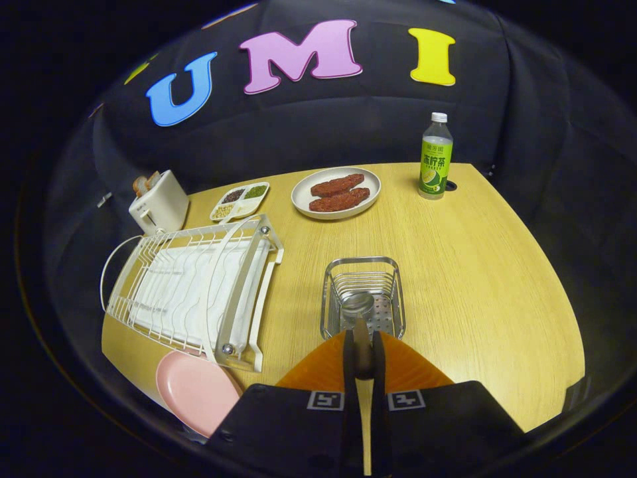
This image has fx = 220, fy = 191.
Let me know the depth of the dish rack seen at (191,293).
35.8 cm.
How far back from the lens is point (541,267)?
21.3 cm.
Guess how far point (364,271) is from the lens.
30.6 cm.
